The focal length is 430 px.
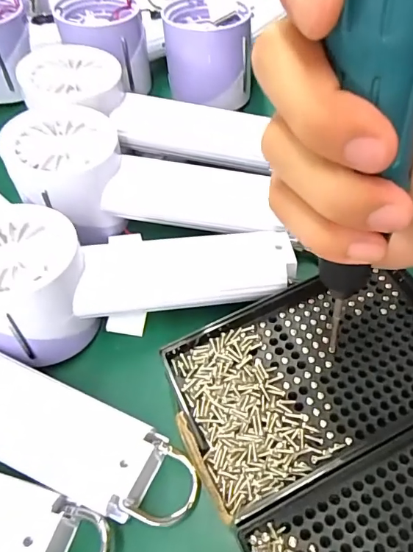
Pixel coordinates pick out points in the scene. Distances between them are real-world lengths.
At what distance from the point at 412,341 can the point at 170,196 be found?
16.3 centimetres

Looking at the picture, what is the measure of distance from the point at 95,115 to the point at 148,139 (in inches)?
1.50

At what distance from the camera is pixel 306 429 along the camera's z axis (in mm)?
190

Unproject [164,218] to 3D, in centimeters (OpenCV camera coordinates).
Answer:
(-2.4, -3.4, 26.5)

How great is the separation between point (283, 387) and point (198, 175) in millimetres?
143

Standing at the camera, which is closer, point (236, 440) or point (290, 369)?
point (236, 440)

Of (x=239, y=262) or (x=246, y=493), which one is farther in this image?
(x=239, y=262)

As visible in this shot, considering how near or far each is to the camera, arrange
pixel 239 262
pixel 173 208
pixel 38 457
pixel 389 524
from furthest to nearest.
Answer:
pixel 173 208 → pixel 239 262 → pixel 38 457 → pixel 389 524

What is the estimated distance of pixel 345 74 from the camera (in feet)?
0.397

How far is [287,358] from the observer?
21.3 cm

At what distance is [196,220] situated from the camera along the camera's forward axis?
26.3 centimetres

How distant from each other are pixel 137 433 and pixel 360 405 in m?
0.105

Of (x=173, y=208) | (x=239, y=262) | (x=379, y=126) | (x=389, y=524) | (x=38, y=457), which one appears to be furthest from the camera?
(x=173, y=208)

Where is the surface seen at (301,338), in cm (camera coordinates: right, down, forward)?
(5.0, 3.3, 21.8)

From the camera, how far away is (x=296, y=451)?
184 mm

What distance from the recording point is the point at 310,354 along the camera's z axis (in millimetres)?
213

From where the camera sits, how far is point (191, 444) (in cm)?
18.4

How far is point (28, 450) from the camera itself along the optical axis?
0.197 metres

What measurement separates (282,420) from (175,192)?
15.2 centimetres

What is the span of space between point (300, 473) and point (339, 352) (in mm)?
63

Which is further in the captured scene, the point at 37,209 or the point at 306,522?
the point at 37,209

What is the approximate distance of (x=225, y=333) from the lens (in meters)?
0.224

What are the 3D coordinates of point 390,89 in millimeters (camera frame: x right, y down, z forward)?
(51, -51, 118)
